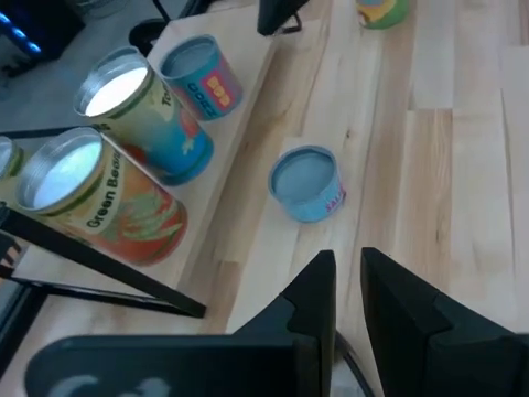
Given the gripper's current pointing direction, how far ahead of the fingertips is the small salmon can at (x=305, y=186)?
Approximately 8.5 inches.

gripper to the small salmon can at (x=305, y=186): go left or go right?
I'd say left.

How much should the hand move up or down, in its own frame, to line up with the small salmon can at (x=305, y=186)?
You'd move 1.7 inches down.

